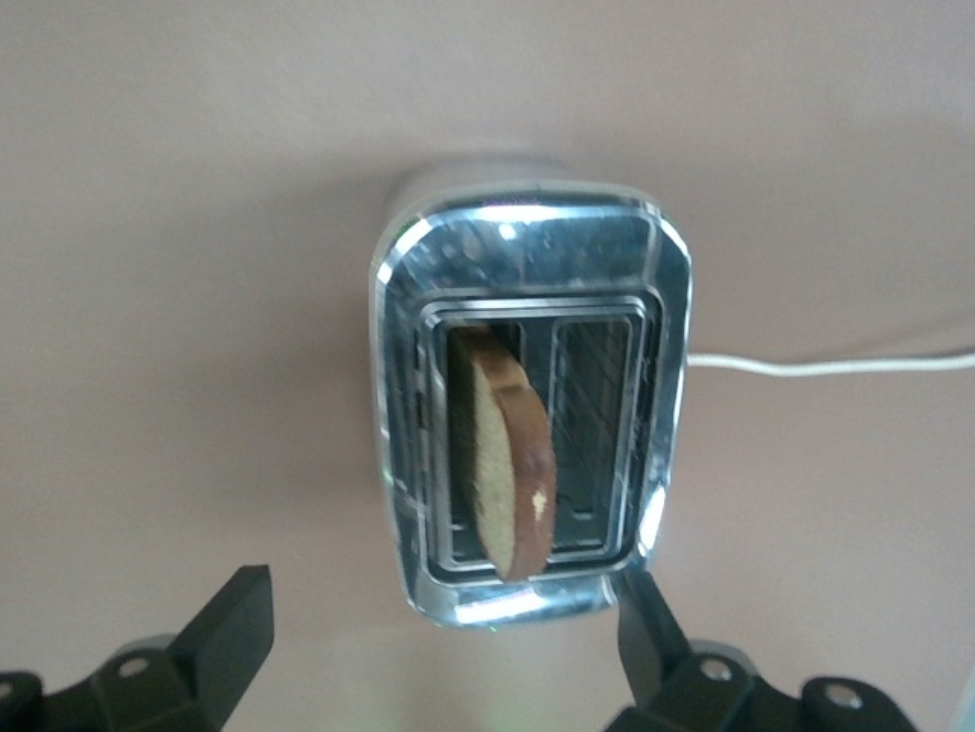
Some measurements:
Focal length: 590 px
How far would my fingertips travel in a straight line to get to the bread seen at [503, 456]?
9.8 centimeters.

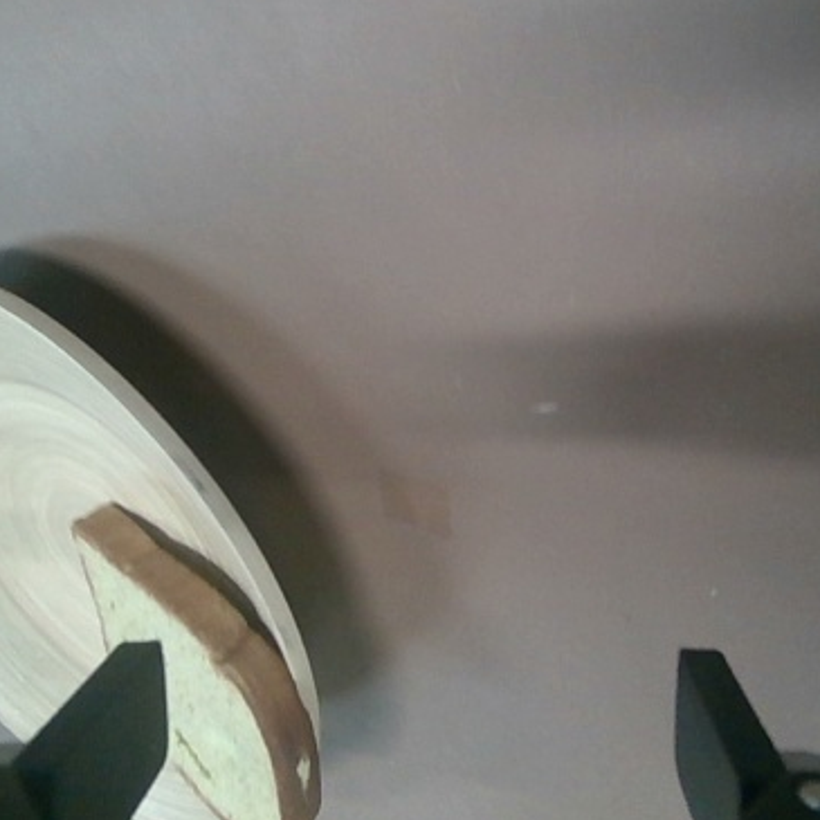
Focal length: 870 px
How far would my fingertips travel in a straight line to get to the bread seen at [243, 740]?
19.4 centimeters.

